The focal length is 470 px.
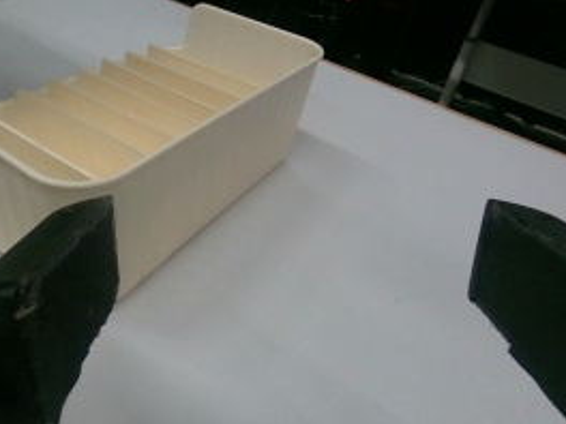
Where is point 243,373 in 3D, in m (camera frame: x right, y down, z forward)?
(-0.020, 0.078, 0.225)

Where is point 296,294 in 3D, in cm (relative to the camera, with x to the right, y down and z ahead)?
(0.7, 4.8, 27.1)

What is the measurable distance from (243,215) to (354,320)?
3.99 inches

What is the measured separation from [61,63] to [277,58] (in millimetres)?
233

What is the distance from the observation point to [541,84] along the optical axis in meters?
1.713

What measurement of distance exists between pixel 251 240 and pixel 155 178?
11.0 cm

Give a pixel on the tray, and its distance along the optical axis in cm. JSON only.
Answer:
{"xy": [202, 161], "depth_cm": 23.0}

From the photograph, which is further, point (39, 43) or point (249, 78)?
point (39, 43)

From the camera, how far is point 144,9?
23.49 inches

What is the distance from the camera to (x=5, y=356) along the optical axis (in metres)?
0.061

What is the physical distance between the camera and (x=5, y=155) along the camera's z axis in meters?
0.172

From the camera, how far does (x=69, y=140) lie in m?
0.286

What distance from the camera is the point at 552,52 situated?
1.732 m

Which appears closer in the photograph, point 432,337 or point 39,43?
point 432,337

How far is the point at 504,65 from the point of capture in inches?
67.56

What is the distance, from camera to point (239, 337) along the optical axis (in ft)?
0.787

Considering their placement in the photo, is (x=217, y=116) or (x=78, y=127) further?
(x=78, y=127)

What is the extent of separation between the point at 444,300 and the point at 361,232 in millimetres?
69
